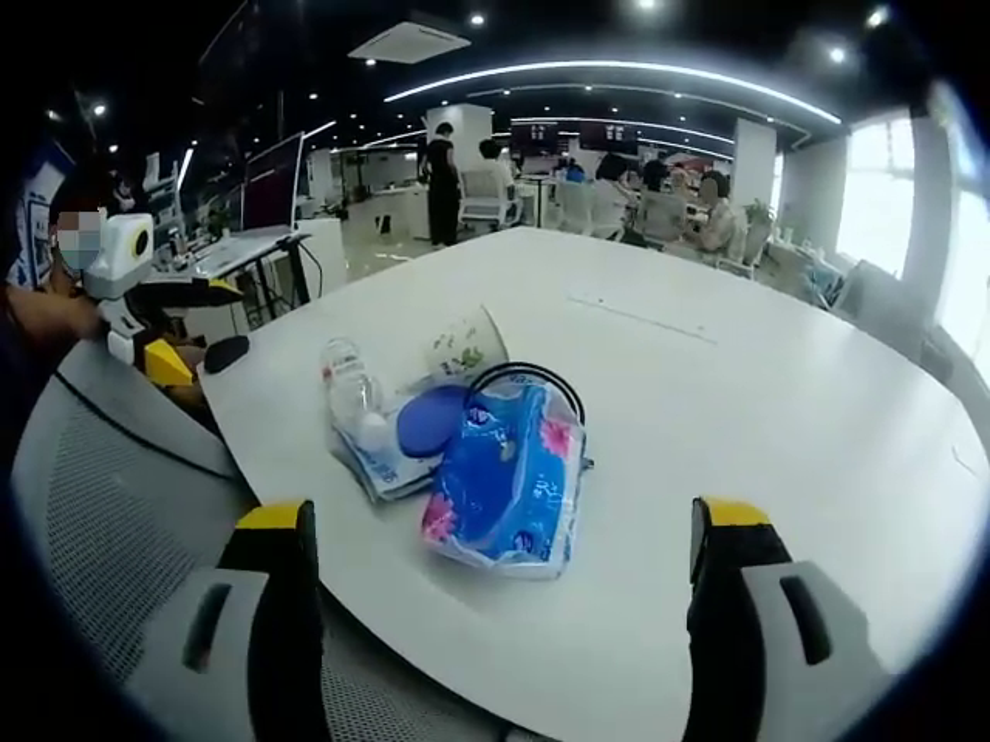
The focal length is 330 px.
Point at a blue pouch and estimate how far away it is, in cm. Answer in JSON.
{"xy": [500, 513], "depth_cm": 19.5}
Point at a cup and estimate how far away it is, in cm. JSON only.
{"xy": [469, 347], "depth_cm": 33.1}
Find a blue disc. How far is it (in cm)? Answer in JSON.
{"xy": [427, 421], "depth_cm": 31.3}
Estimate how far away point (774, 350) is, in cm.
46.1
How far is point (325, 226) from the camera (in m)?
1.776
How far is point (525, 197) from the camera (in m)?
3.358
